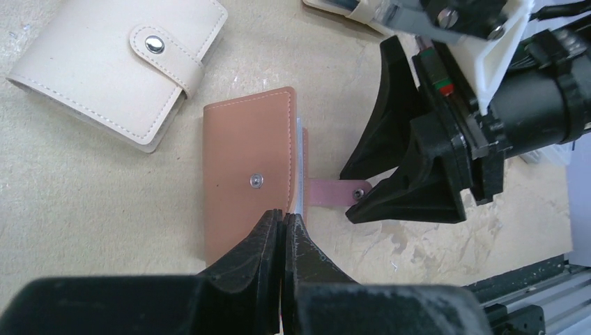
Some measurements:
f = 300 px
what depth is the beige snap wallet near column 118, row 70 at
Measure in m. around 0.161 m
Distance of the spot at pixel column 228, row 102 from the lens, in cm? around 18.6 cm
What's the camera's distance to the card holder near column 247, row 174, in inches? around 6.9 in
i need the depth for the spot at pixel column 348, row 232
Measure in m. around 0.266 m
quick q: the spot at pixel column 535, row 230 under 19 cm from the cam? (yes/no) no
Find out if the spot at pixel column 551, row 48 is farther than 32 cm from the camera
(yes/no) no
